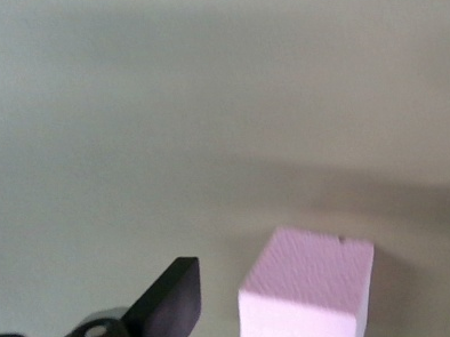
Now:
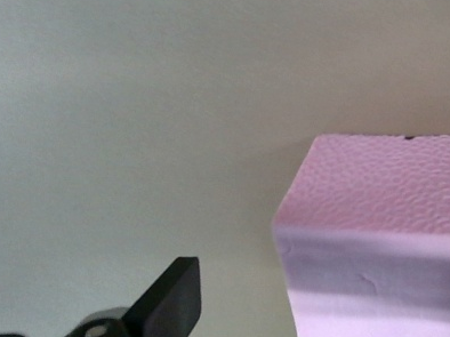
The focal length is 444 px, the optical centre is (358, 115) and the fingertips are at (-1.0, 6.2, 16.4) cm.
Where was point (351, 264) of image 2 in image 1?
[286, 327]
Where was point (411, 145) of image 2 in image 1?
[341, 245]
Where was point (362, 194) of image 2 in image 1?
[302, 278]
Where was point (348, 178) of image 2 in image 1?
[294, 265]
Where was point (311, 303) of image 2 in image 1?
out of view
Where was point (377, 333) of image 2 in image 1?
out of view
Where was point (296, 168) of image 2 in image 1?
[259, 250]
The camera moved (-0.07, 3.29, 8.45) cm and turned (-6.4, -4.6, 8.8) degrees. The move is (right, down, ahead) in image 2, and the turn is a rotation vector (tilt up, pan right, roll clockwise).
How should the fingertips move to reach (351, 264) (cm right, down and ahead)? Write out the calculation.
Match in image 1: (286, 327)
Lens distortion: small
Corrected for the turn = (286, 327) rotated by (6.4, 4.6, -8.8) degrees = (352, 273)
Parallax in y = 273 - 264 = 9 px, too small to triangulate
Depth: about 14.0 cm
Right of the camera = (x - centre x) * depth / focal length = (351 - 358) * 14.0 / 444 = -0.2 cm
Down from the camera = (y - centre y) * depth / focal length = (264 - 115) * 14.0 / 444 = 4.7 cm
From the fingertips = (right, down, depth) - fingertips = (-0.2, 4.7, 14.0) - (-1.0, 6.2, 16.4) = (0.8, -1.5, -2.4) cm
Is that point where the fingertips would close? maybe
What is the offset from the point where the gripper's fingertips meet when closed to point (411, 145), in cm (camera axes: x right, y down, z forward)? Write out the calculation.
Match in image 1: (341, 245)
Lens distortion: small
Corrected for the turn = (341, 245) rotated by (6.4, 4.6, -8.8) degrees = (392, 191)
Parallax in y = 191 - 145 = 46 px
Pixels from centre = 191 - 115 = 76 px
Depth = (focal length * move down - pixels from centre * move ahead) / parallax = (444 * 3.29 - 76 * 8.45) / 46 = (1460.76 - 642.2) / 46 = 818.56 / 46 = 17.8 cm
Right of the camera = (x - centre x) * depth / focal length = (411 - 358) * 17.8 / 444 = 2.1 cm
Down from the camera = (y - centre y) * depth / focal length = (145 - 115) * 17.8 / 444 = 1.2 cm
From the fingertips = (right, down, depth) - fingertips = (2.1, 1.2, 17.8) - (-1.0, 6.2, 16.4) = (3.1, -5.0, 1.4) cm
Is that point where the fingertips would close? no
